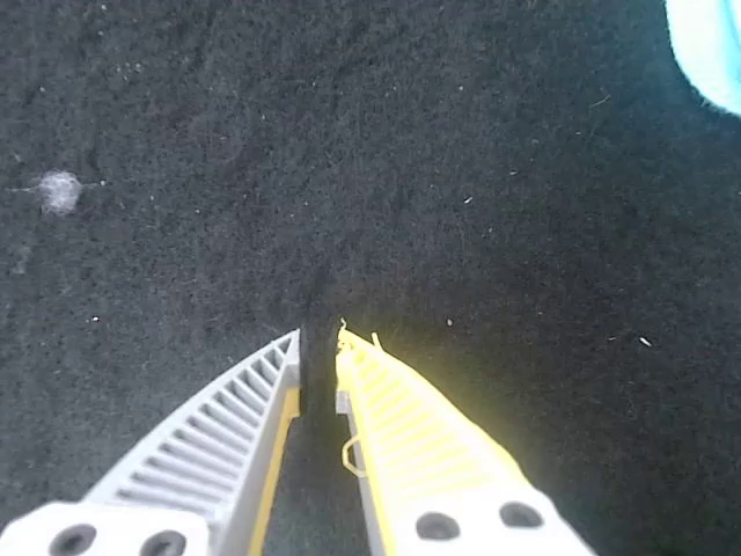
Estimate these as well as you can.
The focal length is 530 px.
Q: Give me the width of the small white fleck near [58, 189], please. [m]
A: 0.011m
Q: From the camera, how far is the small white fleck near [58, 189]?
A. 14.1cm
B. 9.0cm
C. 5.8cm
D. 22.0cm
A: A
